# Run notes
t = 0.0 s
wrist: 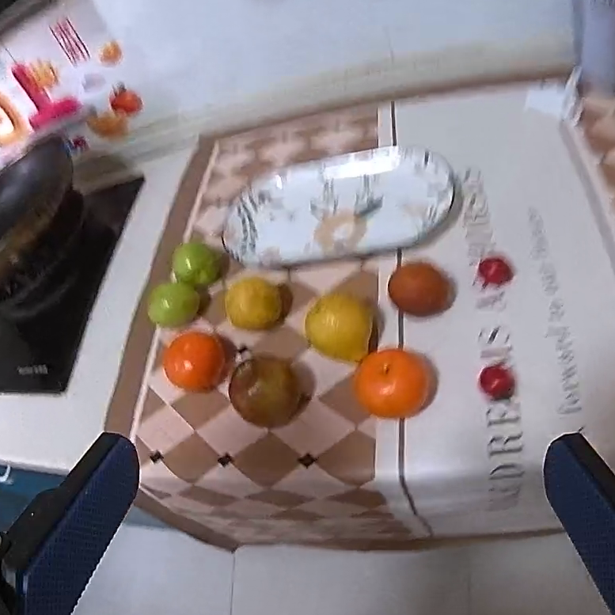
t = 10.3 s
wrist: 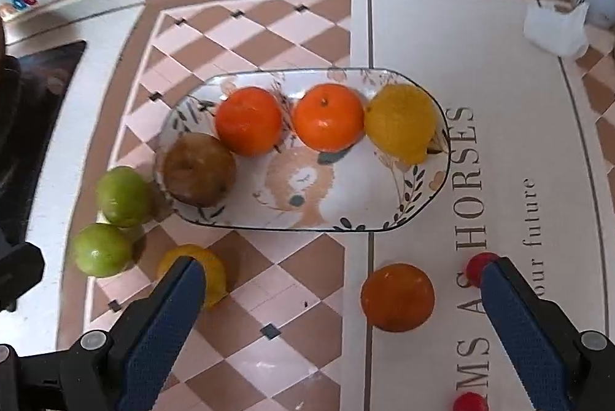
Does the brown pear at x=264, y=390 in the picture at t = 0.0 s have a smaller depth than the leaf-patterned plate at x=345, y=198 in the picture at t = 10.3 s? No.
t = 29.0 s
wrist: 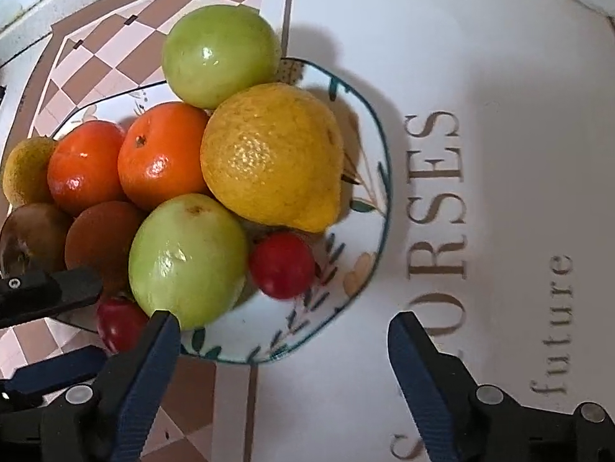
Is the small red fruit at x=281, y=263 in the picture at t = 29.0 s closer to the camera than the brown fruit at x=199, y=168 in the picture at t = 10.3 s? Yes.
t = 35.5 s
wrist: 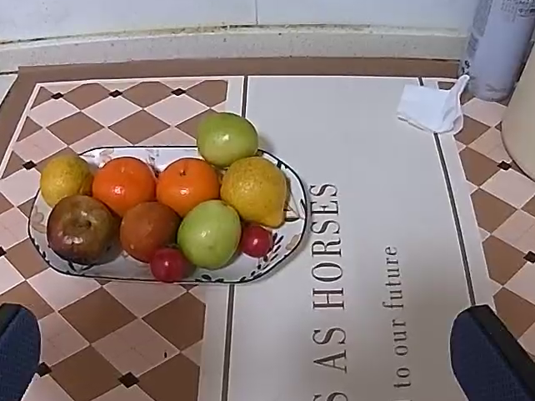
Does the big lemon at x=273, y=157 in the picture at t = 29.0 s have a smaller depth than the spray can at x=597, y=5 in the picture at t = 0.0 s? Yes.
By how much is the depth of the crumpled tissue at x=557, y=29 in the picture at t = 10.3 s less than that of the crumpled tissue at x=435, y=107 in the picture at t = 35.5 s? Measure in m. 0.198 meters.
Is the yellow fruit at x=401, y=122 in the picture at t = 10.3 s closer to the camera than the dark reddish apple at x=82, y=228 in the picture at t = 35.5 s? Yes.
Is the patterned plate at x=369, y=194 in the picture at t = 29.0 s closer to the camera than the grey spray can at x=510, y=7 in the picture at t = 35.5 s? Yes.
